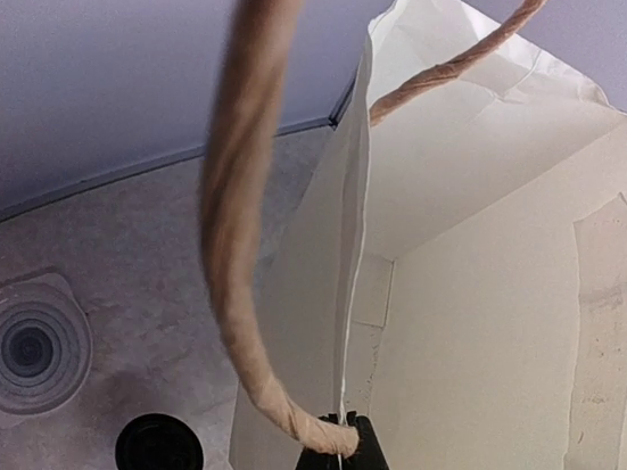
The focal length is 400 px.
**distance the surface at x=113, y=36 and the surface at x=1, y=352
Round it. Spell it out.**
Forty-four centimetres

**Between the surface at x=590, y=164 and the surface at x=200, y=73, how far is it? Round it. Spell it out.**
Sixty-two centimetres

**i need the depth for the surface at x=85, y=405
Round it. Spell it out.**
Forty-two centimetres

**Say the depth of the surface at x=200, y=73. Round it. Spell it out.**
Sixty-three centimetres

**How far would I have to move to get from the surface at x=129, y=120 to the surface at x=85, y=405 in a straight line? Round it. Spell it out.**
Forty-four centimetres

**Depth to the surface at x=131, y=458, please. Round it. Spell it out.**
Thirty-two centimetres

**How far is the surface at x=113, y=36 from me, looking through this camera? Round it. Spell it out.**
Forty-six centimetres

